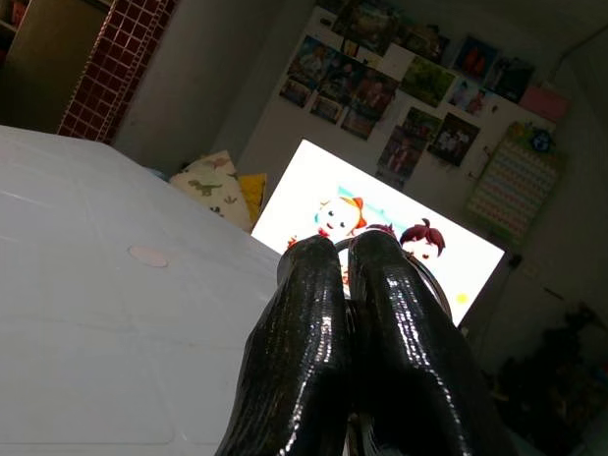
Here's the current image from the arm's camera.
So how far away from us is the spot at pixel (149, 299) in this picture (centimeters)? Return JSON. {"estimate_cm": 38.4}
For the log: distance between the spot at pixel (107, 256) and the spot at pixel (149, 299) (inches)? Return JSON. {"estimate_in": 3.2}
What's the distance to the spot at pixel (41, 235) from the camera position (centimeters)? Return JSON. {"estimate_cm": 39.2}
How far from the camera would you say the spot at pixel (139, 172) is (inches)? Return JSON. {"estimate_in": 33.3}
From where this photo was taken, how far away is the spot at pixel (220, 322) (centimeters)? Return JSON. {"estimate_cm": 41.4}
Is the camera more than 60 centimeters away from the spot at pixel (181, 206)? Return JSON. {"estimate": true}
